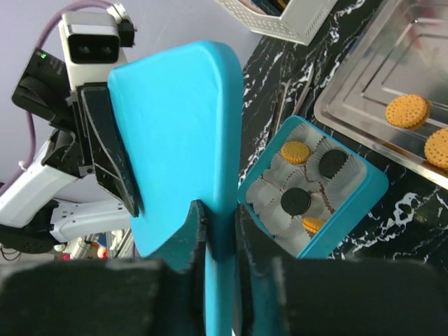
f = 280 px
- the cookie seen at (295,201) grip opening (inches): 1.8
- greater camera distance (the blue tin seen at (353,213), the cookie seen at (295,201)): cookie
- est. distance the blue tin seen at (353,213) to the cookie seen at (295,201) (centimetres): 9.2
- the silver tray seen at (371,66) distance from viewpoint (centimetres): 43.5
